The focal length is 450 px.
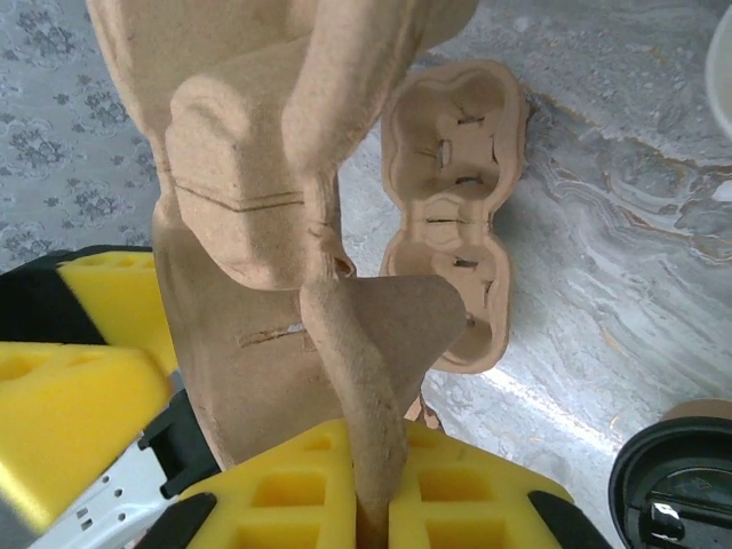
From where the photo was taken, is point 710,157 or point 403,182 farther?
point 403,182

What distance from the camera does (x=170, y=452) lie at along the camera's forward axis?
367mm

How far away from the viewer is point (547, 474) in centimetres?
32.8

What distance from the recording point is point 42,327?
0.160 meters

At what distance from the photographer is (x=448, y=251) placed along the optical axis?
318 millimetres

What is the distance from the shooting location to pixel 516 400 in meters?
0.339

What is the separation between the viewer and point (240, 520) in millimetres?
58

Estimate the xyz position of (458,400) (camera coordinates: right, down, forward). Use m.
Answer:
(0.075, 0.104, 0.369)

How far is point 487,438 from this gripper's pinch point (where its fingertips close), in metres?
0.294

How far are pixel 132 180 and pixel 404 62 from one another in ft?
1.962

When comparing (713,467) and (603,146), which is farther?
(603,146)

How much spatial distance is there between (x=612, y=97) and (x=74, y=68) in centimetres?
51.9

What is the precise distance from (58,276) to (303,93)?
5.24 inches

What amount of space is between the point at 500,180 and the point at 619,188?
0.257 feet

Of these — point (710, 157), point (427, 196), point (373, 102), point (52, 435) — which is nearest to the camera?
point (373, 102)

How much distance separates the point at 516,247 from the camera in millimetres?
332

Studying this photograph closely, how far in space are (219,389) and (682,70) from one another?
30.9 cm

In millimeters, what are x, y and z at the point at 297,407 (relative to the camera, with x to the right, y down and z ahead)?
(-21, 41, 137)

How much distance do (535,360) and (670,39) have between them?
22.2cm

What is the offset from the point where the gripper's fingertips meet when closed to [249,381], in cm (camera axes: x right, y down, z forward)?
(-3.7, -0.3, 4.4)

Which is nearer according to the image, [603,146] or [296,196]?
[296,196]

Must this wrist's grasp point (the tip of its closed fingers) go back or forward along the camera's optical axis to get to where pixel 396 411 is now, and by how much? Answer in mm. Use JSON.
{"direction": "back", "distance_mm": 23}

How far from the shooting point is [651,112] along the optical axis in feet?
0.901

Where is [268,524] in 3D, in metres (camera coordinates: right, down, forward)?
(-0.013, 0.033, 0.058)

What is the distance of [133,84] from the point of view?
0.338ft

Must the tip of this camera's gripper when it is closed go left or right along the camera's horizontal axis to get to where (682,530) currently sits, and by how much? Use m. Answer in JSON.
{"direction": "right", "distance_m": 0.134}

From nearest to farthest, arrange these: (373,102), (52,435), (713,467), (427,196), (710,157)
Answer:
(373,102) < (52,435) < (713,467) < (710,157) < (427,196)
